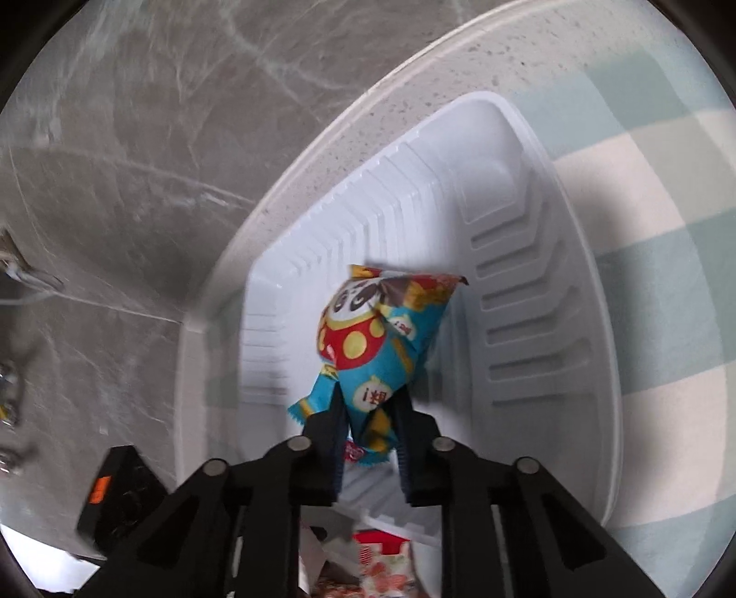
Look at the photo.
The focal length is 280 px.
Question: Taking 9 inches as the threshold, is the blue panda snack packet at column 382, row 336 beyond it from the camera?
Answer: No.

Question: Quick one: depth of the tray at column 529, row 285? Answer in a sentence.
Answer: The depth is 4.0 inches.

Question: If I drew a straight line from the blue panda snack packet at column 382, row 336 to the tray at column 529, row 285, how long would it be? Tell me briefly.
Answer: Looks like 2.5 inches.

